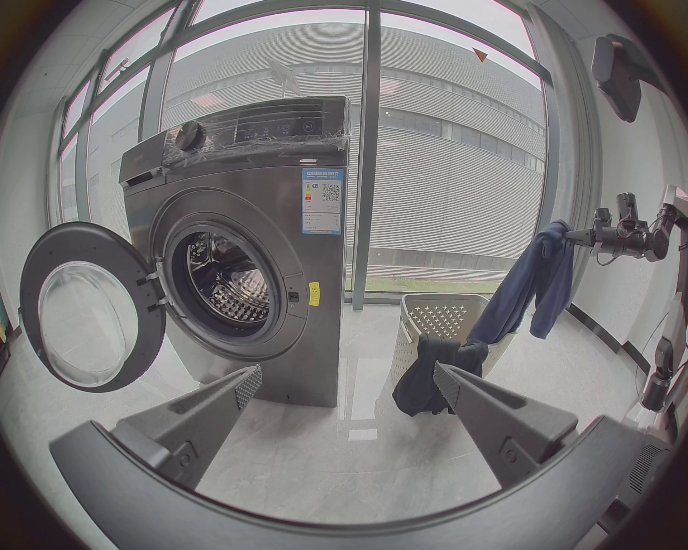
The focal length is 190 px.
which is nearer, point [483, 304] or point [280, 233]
Point [280, 233].

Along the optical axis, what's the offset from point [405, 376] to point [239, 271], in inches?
9 inches.

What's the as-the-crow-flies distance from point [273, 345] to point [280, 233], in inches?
11 inches.

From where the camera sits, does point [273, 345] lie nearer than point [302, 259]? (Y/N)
N.

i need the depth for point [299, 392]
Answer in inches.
20 inches.

